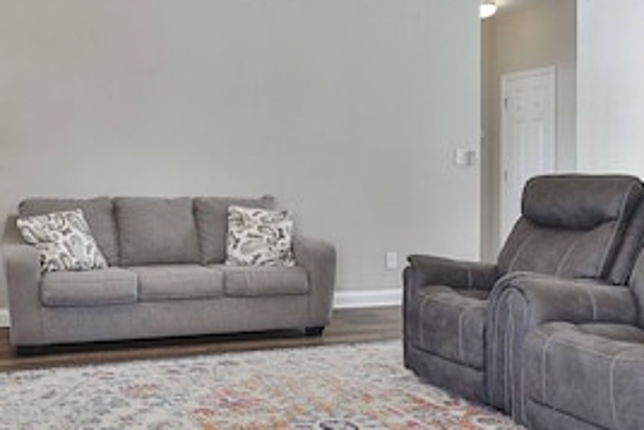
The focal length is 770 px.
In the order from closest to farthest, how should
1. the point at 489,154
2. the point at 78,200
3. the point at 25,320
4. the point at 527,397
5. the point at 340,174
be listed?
1. the point at 527,397
2. the point at 25,320
3. the point at 78,200
4. the point at 340,174
5. the point at 489,154

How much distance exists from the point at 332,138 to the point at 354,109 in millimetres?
296

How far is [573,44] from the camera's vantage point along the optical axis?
23.1 feet

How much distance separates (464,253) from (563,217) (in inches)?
106

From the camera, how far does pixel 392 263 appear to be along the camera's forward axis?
632cm

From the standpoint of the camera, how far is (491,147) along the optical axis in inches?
320

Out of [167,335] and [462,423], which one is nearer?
[462,423]

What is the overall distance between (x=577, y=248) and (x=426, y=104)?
2.84 metres

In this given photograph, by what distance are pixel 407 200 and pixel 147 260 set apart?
226 cm

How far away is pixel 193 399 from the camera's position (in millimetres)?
3567

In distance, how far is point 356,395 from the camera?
12.3ft

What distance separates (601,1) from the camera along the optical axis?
7.06 meters

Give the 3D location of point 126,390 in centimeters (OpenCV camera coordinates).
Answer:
(-96, 85, 368)

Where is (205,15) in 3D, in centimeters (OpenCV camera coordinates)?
(-88, -148, 558)

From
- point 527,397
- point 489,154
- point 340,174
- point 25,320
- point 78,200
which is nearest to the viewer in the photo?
point 527,397

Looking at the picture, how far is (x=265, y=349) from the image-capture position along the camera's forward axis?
15.3ft

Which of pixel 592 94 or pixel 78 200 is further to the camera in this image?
pixel 592 94

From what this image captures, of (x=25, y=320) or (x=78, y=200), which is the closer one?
(x=25, y=320)

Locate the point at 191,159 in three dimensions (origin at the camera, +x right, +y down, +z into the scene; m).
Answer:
(-0.98, -0.41, 5.60)

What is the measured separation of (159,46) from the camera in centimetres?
546

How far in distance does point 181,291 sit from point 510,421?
2.11m

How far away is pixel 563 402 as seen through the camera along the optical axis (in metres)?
3.03

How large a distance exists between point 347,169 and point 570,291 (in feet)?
9.83
